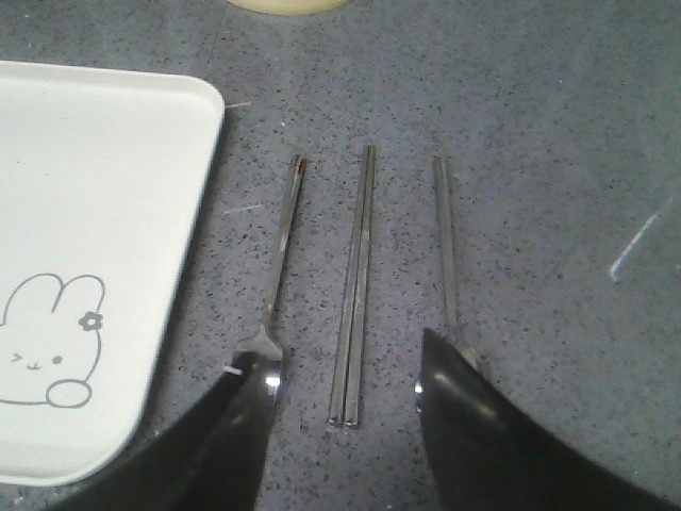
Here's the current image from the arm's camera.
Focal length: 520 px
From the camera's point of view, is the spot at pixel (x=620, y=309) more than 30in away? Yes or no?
no

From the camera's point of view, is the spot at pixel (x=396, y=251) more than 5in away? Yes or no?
yes

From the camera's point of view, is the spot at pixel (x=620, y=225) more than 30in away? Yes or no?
no

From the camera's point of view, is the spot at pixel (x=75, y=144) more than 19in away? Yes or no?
no

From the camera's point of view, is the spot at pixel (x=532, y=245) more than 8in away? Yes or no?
yes

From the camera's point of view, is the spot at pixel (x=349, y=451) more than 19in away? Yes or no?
no

